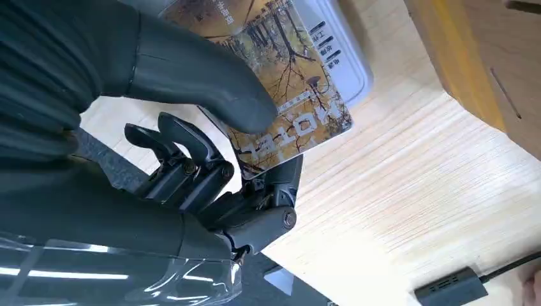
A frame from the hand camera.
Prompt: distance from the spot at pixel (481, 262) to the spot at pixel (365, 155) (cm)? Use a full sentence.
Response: A string stretched from the spot at pixel (481, 262) to the spot at pixel (365, 155) would measure 22.4 cm.

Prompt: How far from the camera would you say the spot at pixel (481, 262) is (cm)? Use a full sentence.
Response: The camera is separated from the spot at pixel (481, 262) by 30.2 cm.

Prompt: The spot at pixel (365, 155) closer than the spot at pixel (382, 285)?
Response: yep

